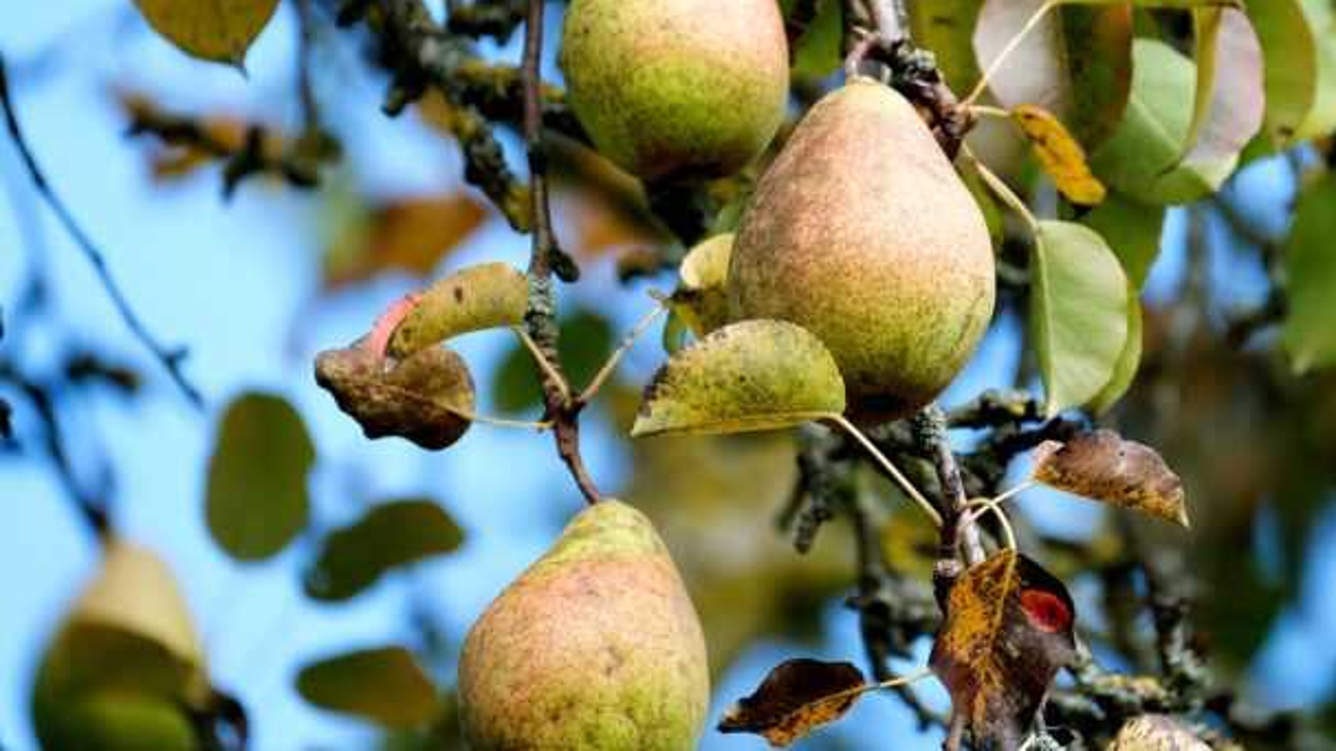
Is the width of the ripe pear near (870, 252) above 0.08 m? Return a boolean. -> false
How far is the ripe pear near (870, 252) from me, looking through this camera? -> About 0.874 m from the camera.
